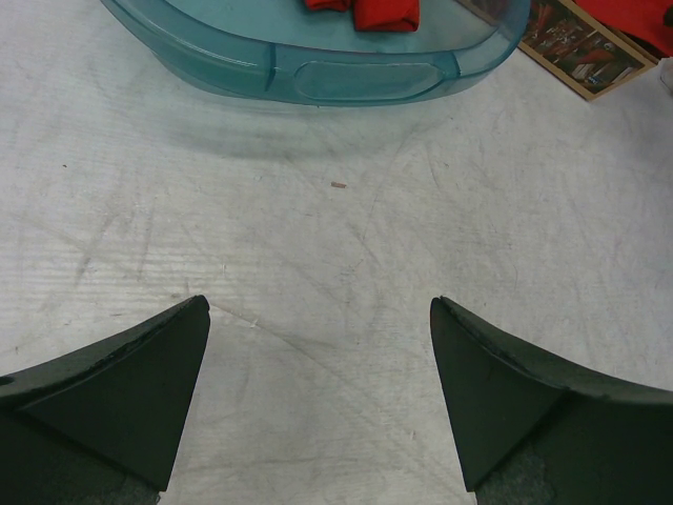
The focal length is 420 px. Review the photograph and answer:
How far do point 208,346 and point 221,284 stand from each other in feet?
0.116

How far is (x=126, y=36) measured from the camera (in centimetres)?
23.9

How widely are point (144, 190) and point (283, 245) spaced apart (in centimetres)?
8.4

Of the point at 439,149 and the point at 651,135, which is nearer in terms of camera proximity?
the point at 439,149

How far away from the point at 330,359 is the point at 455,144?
18.8 centimetres

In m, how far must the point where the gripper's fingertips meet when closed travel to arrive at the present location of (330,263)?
0.116

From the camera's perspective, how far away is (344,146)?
0.924ft

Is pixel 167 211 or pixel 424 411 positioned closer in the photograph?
pixel 167 211

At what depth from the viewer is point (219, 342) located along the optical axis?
0.233 m

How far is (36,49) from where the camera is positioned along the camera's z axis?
0.221 metres

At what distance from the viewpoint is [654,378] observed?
0.361 m

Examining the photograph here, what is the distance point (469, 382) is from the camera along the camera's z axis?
108mm

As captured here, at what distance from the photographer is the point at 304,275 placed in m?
0.258

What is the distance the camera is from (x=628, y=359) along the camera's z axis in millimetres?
352

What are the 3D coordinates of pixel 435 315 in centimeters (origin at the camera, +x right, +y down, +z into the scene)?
(3.6, 2.1, 14.7)

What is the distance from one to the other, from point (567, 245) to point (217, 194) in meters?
0.285

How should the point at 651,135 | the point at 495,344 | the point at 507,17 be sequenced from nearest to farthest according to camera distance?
the point at 495,344 < the point at 507,17 < the point at 651,135

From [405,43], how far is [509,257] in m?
0.182

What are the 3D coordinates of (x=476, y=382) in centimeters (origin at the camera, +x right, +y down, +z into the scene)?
(3.5, 3.1, 10.1)

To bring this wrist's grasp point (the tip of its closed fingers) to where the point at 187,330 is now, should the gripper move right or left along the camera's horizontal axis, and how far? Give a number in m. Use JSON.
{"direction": "left", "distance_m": 0.040}

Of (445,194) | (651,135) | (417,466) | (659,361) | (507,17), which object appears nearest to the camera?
(507,17)

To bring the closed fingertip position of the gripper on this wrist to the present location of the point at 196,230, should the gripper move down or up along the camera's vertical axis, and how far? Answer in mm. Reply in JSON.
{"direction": "up", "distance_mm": 32}

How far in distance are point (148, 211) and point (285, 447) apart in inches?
6.10

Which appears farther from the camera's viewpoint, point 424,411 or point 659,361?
point 659,361

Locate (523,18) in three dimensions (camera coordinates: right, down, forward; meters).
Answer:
(0.111, -0.140, 0.239)

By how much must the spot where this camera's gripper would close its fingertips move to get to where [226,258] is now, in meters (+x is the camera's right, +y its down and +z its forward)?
(-0.058, -0.016, 0.092)

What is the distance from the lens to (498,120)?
33.8 centimetres
